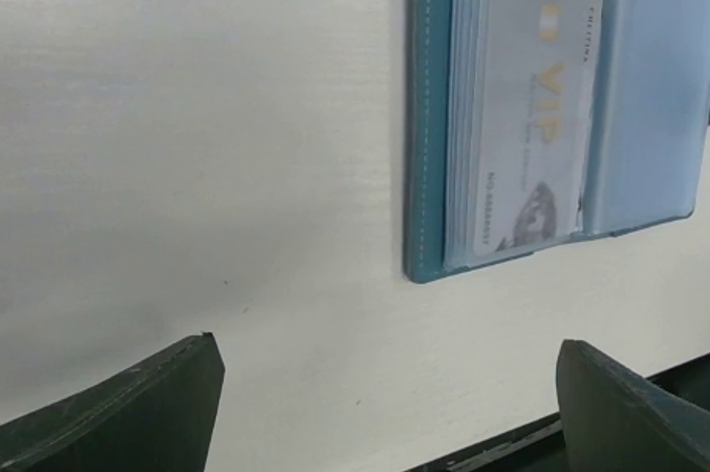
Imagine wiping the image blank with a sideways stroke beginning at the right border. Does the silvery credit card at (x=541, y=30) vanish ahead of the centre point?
Yes.
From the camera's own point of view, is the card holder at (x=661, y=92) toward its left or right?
Right.
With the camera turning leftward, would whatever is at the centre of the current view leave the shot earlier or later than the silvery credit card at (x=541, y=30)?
Later.
